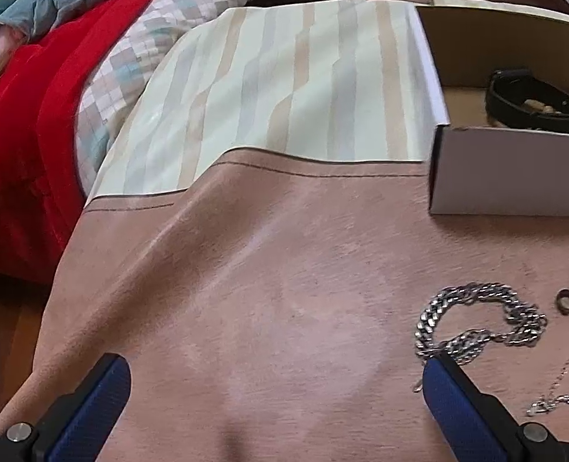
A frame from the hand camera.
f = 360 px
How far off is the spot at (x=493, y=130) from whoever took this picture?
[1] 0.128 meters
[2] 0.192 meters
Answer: 1
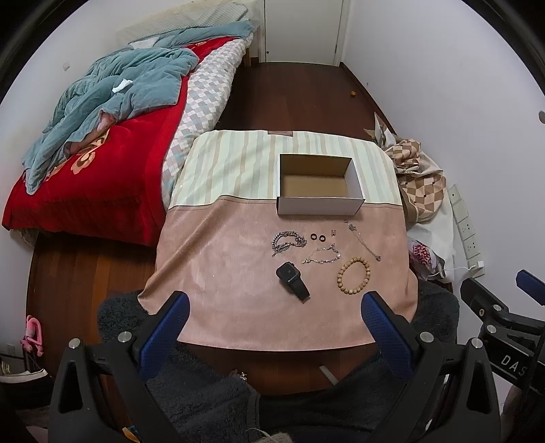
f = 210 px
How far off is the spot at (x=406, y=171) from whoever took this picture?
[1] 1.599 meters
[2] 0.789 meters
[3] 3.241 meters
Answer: 2
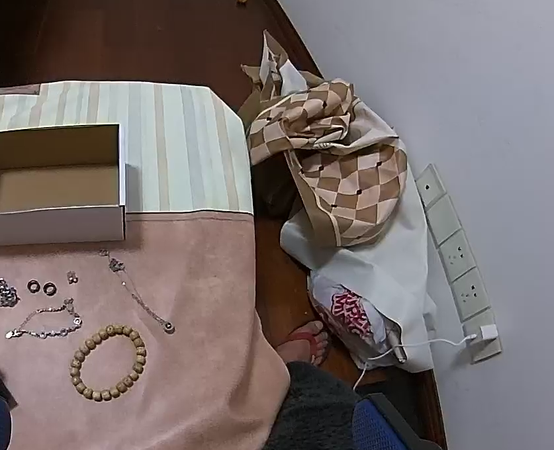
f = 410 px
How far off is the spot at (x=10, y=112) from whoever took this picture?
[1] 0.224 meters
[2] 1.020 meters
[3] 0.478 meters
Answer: 3
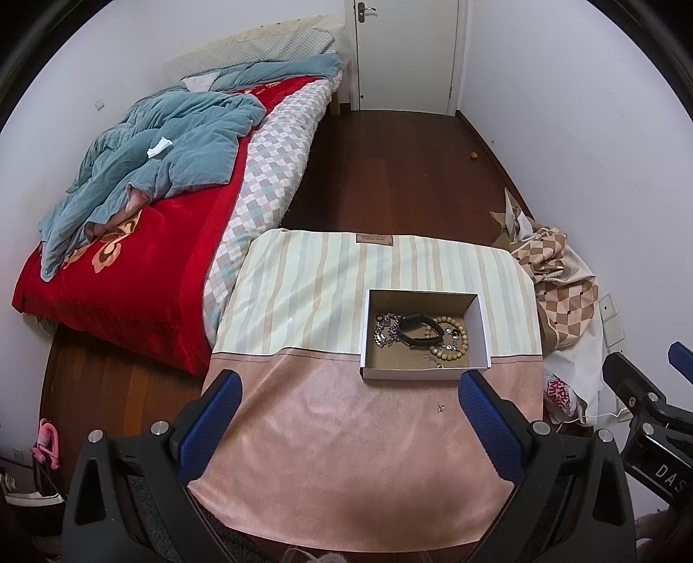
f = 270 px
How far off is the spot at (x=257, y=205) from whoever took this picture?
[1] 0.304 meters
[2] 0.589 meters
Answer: 2
